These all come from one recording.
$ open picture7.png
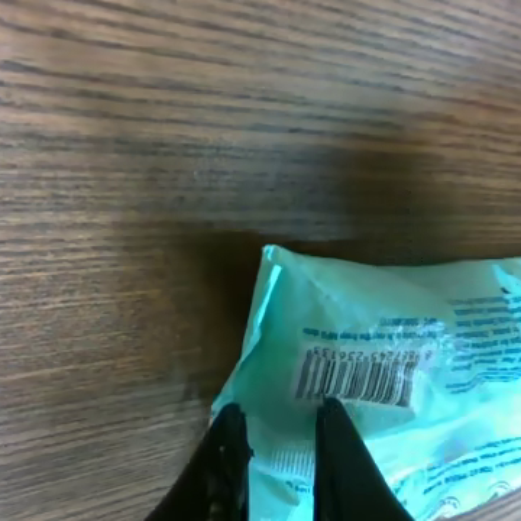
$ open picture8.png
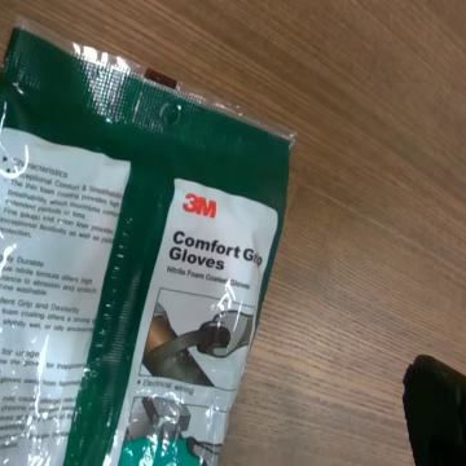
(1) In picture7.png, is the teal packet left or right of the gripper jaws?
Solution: right
